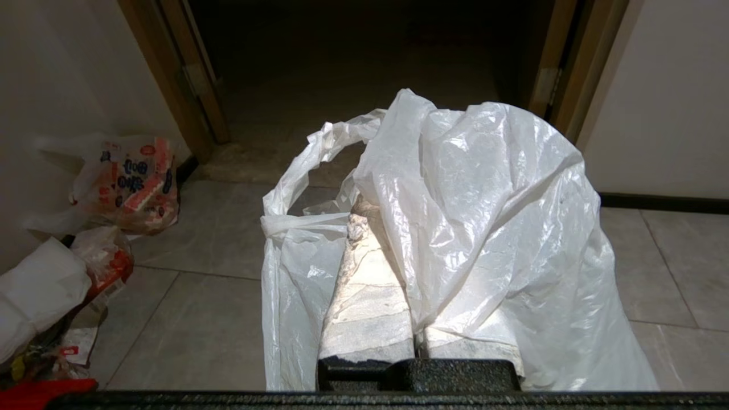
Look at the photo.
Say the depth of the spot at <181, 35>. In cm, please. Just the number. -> 112.0
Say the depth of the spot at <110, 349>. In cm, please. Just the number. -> 82.4
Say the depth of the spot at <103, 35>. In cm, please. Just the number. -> 95.5
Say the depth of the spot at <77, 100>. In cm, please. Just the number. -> 103.8
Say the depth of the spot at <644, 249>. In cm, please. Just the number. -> 91.7
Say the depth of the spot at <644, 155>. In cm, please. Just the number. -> 90.9
